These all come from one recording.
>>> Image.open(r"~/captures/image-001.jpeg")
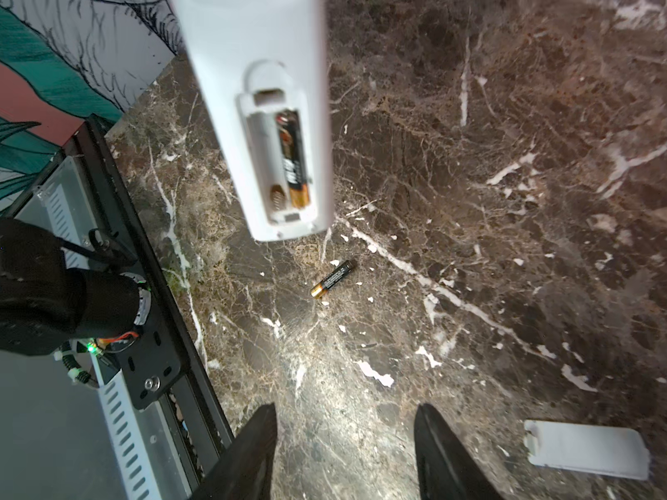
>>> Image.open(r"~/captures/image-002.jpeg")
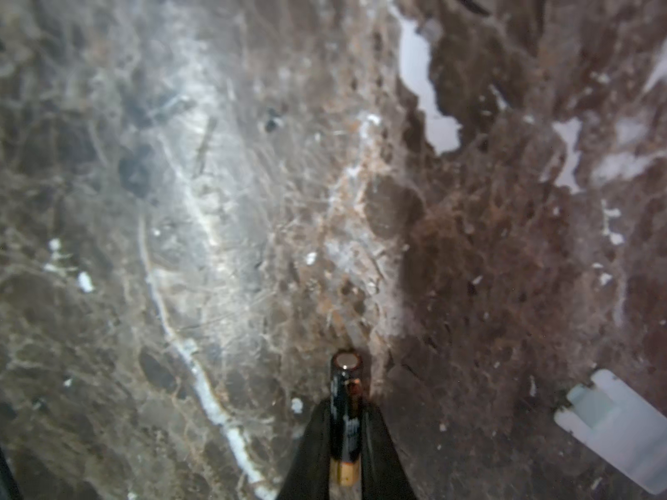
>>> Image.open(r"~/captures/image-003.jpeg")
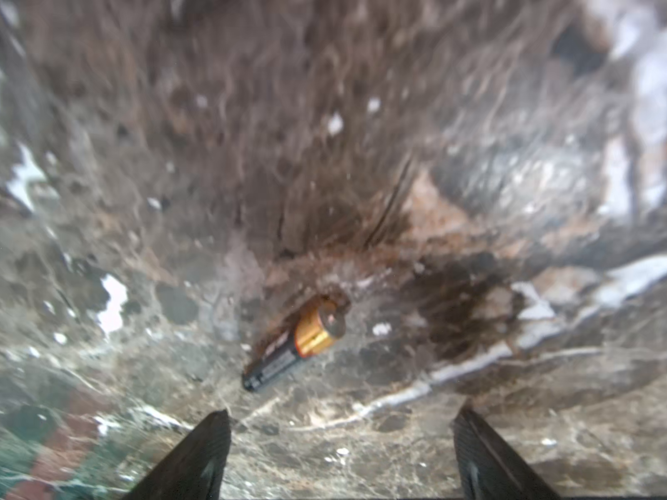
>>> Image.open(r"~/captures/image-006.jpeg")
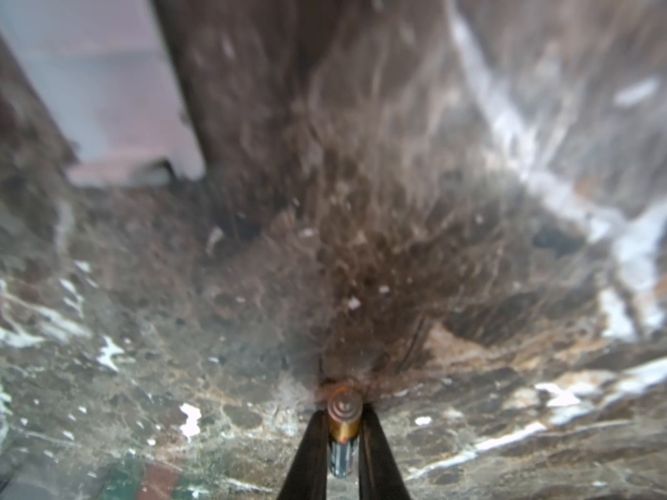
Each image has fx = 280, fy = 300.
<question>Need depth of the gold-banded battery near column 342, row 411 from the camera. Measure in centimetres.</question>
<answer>8.3</answer>
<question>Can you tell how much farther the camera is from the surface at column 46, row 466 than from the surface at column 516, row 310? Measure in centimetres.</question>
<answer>14.5</answer>
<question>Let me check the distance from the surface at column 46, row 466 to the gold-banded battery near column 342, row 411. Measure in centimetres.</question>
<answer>26.3</answer>
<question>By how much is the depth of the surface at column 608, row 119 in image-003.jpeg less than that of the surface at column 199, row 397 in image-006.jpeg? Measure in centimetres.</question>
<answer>5.8</answer>
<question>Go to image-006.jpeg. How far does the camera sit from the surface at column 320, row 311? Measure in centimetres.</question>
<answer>6.9</answer>
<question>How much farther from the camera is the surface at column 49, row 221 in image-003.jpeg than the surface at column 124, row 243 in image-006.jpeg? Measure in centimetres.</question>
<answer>2.1</answer>
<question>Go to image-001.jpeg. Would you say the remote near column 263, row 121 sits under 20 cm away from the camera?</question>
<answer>yes</answer>
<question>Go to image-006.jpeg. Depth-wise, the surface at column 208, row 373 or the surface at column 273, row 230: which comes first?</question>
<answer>surface at column 273, row 230</answer>
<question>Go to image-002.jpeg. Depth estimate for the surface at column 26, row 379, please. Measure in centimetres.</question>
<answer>8.9</answer>
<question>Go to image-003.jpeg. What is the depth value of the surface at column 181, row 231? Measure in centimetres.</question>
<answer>8.0</answer>
